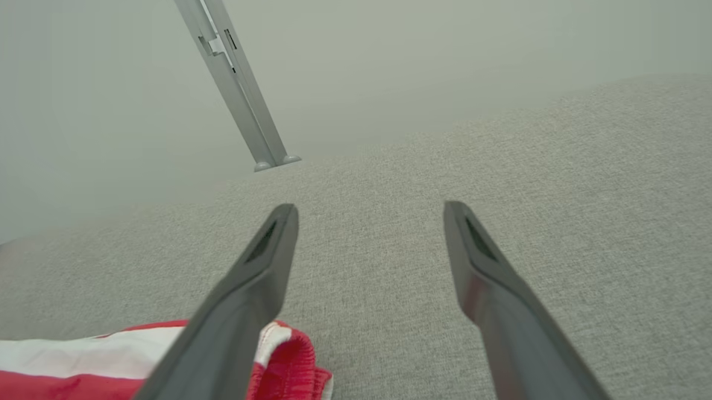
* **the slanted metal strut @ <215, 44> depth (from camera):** 65.4 centimeters
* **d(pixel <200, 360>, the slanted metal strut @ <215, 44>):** 70.4 centimeters
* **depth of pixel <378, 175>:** 36.6 centimeters
